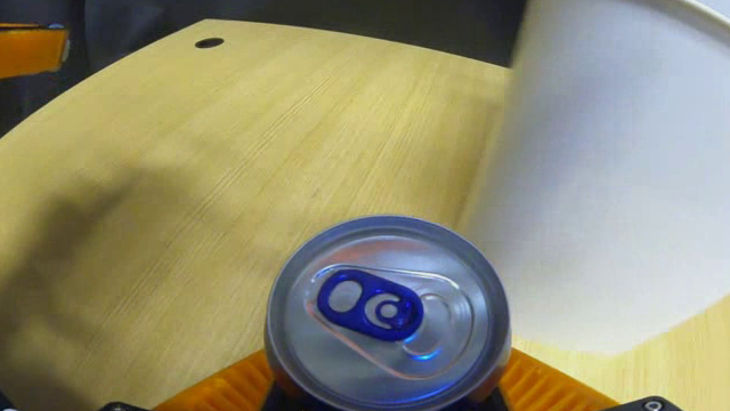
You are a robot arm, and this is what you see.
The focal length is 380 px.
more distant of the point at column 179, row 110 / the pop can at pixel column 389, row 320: the point at column 179, row 110
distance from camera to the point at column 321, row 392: 8.4 centimetres
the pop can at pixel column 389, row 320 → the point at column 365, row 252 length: 2.3 centimetres
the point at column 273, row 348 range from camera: 9.1 centimetres
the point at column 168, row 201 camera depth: 26.8 centimetres
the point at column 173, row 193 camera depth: 27.4 centimetres
